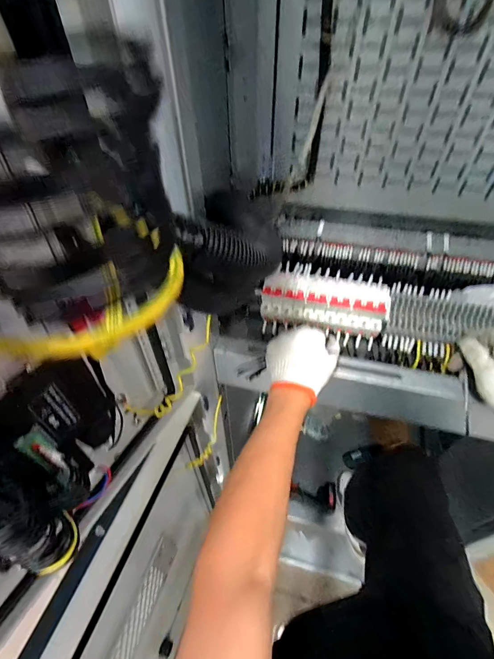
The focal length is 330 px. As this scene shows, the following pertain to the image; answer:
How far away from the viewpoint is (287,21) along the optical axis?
1.698ft

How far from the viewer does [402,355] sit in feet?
1.795

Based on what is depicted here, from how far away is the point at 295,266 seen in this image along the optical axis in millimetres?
609

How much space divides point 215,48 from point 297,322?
438 millimetres

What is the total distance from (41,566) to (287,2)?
732 mm

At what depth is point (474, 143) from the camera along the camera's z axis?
1.812 feet

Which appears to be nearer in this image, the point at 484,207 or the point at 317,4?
the point at 317,4

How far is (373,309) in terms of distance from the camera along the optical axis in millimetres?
520

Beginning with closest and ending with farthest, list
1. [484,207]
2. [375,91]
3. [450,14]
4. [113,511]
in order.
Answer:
[113,511], [450,14], [375,91], [484,207]

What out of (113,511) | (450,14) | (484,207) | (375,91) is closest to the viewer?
(113,511)

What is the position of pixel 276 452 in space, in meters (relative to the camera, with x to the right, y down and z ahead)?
(0.035, 0.152, 0.387)

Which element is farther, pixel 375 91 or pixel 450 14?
pixel 375 91

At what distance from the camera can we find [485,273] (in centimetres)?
59.9

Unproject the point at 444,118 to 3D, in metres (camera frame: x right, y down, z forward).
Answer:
(0.297, -0.313, 0.541)

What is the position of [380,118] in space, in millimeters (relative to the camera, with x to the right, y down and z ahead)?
(209, -327, 564)

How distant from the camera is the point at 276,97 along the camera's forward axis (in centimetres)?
57.8

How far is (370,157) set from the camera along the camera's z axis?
601 millimetres

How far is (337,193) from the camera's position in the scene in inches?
25.76

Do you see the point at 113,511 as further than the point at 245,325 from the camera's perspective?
No

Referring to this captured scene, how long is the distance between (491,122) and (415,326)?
1.035 ft

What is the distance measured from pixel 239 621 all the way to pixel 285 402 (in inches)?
9.15

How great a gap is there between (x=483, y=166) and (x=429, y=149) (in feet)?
0.289

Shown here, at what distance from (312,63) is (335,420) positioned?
1068mm
